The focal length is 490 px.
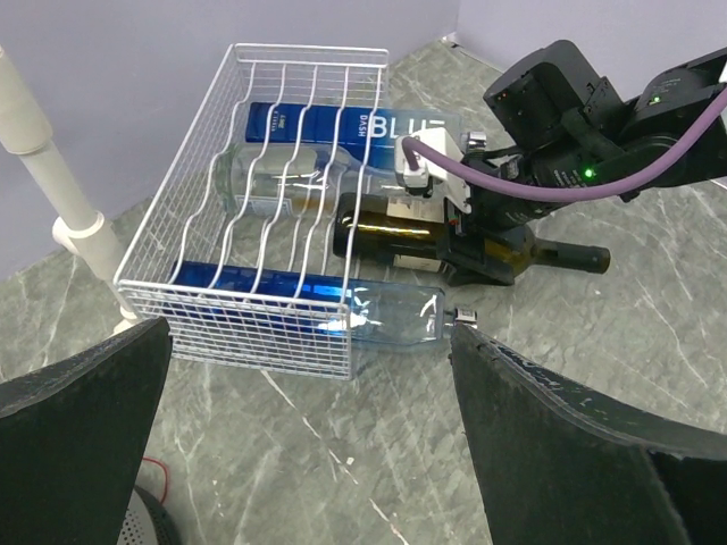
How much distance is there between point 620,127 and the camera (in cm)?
36.3

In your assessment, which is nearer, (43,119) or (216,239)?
(43,119)

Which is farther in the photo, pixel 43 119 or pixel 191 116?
pixel 191 116

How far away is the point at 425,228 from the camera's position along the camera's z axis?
0.499 meters

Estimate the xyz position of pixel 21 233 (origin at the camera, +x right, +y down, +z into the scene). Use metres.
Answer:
(-0.417, -0.048, 0.564)

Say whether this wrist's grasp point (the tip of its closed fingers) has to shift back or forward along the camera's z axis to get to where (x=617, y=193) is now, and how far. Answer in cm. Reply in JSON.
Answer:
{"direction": "forward", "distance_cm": 21.1}

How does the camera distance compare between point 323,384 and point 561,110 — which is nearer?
point 561,110

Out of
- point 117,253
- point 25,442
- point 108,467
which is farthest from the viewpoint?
point 117,253

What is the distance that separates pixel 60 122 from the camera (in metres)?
0.528

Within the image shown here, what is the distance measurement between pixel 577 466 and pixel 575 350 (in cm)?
48.8

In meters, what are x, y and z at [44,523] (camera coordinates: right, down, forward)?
(-0.055, 0.043, 0.079)

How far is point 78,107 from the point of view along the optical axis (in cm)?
53.3

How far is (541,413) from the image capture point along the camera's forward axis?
0.091m

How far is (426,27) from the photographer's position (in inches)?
33.33

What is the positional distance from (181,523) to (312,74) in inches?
21.42

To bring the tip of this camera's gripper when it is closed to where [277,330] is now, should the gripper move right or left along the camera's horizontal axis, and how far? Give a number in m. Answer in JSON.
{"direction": "left", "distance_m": 0.061}

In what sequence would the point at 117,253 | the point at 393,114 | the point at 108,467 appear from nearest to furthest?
the point at 108,467 → the point at 117,253 → the point at 393,114

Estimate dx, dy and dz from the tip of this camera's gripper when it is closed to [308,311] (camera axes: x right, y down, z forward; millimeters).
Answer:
(-29, 13, 249)

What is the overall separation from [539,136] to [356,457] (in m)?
0.321

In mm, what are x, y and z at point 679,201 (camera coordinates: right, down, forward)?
(400, -90, 648)

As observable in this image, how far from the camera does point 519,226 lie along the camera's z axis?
18.91 inches

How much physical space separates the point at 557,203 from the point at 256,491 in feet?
1.197

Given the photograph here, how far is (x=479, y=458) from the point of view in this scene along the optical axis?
4.92 inches

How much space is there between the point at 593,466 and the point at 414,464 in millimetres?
413

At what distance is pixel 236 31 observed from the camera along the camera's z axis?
0.613 meters

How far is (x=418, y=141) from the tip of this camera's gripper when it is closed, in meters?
0.292

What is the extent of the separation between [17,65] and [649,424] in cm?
60.2
